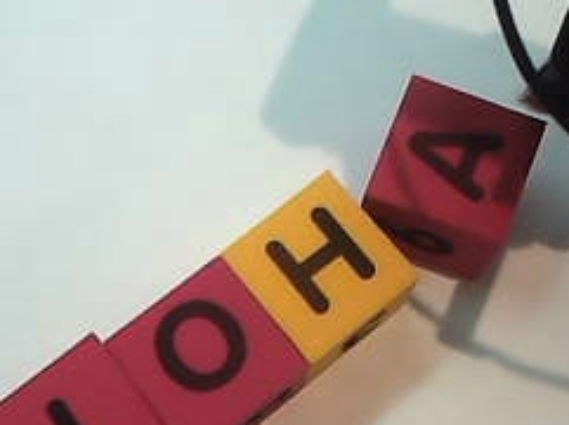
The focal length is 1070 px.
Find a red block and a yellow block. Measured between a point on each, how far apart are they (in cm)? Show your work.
Red block: pixel (459, 154), depth ≈ 38.2 cm
Yellow block: pixel (317, 260), depth ≈ 37.7 cm
Gap in the image plane ≈ 6.3 cm
Depth gap = 38.2 - 37.7 = 0.5 cm
Straight-line distance = √(gap in the image plane² + depth gap²) = √(6.3² + 0.5²) = 6.3 cm
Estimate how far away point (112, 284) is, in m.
0.43
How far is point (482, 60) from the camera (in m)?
0.45
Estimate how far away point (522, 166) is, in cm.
37.9
